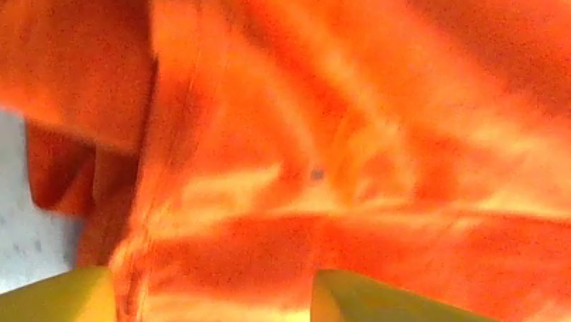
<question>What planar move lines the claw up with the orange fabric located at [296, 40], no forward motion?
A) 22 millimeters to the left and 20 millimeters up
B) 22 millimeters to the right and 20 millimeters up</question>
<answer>B</answer>
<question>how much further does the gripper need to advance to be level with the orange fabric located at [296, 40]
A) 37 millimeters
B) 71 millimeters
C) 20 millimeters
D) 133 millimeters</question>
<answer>B</answer>
